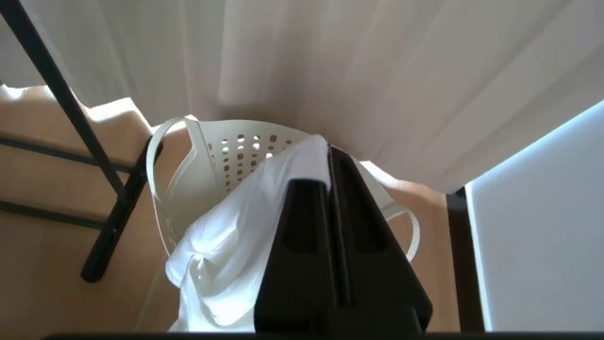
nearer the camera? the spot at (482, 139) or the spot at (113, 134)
the spot at (482, 139)

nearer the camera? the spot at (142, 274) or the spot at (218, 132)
the spot at (218, 132)

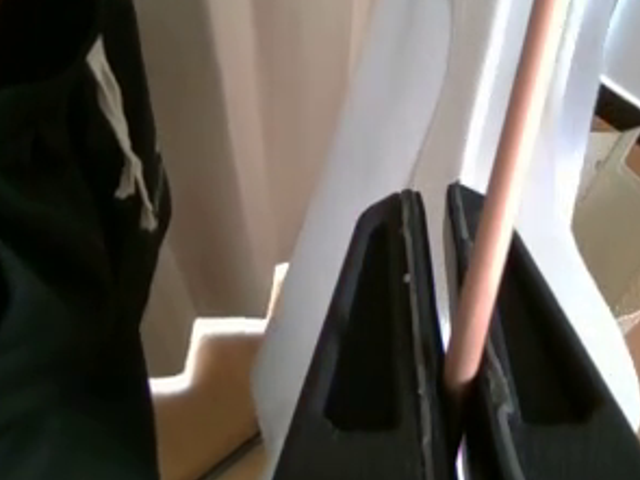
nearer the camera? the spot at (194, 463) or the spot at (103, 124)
the spot at (103, 124)

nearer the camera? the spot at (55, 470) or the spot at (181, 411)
the spot at (55, 470)

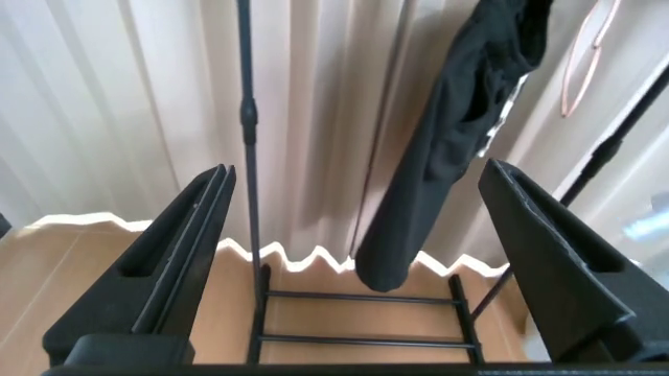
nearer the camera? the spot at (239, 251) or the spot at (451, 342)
the spot at (451, 342)

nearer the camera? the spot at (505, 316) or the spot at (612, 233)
the spot at (612, 233)

